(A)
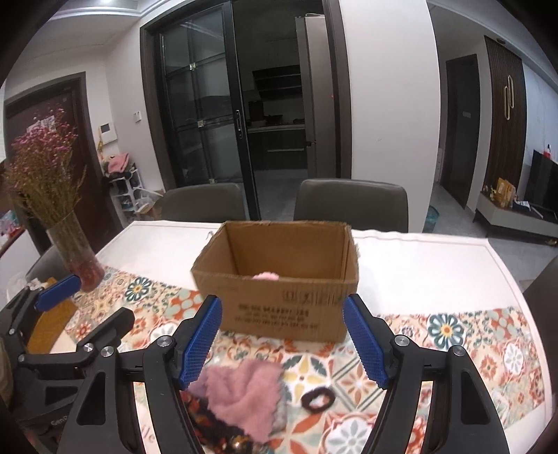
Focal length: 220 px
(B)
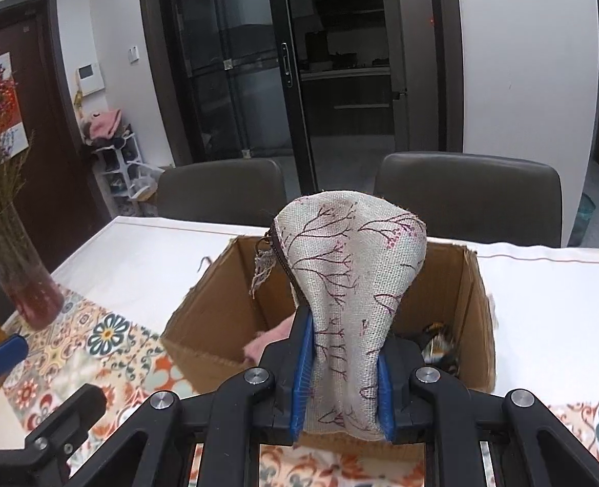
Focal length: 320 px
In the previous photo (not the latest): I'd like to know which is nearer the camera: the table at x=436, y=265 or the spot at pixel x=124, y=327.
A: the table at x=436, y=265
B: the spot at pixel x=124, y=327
B
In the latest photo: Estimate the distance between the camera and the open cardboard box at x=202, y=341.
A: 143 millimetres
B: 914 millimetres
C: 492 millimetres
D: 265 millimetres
D
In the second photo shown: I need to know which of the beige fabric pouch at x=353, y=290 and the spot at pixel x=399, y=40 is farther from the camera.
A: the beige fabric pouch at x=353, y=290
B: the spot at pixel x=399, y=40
B
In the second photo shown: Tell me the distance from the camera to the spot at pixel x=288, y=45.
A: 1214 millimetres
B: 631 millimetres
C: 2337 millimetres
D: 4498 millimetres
A
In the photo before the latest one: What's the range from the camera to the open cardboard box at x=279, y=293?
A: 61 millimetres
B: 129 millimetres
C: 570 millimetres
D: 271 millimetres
D
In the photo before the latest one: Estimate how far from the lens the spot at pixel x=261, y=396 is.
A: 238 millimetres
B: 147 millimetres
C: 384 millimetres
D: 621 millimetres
A
